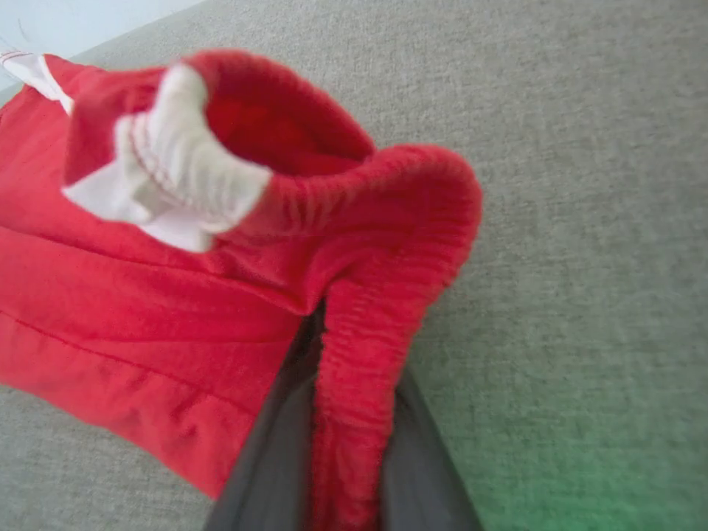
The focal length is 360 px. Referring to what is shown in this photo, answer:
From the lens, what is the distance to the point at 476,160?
11.1cm

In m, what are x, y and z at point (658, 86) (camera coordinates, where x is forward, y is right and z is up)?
(0.105, 0.090, 0.053)

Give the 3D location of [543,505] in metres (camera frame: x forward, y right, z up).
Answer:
(0.076, 0.040, -0.050)

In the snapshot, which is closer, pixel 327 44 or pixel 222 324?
pixel 222 324

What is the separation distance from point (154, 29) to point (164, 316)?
232 millimetres

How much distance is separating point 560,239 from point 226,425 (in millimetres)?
97

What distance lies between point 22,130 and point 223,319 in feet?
0.601

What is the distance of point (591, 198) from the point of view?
9.7cm

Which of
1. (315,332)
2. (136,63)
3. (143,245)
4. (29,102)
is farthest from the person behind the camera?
(136,63)

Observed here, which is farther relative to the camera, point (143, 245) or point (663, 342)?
point (143, 245)

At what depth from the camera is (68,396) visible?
0.112 m

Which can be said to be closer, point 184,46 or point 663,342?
point 663,342

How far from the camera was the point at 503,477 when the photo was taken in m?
0.080

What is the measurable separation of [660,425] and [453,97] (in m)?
0.107

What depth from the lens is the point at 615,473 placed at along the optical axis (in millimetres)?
74

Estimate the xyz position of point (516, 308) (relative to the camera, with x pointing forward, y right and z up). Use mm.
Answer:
(91, 40, -11)

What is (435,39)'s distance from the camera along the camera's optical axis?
0.140 m

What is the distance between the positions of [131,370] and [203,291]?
0.103ft

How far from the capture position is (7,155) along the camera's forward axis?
0.177 meters

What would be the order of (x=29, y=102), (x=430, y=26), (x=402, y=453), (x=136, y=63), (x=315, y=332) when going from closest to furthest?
(x=402, y=453) < (x=315, y=332) < (x=430, y=26) < (x=29, y=102) < (x=136, y=63)

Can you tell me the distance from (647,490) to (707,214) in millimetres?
66

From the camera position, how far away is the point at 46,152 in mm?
163

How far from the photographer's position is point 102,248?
12.1cm
